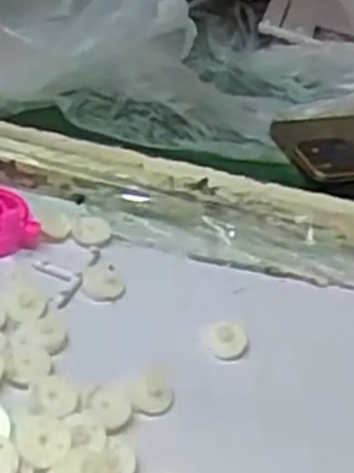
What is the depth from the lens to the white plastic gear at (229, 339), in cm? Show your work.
Opposite edges: (205, 341), (249, 341)
True size parallel to the image plane ≈ 2.2 cm
Size in the image = 249 - 205 = 44 px
Focal length ≈ 850 px
Depth = focal length * true size / size in the image = 850 * 2.2 / 44 = 42.5 cm
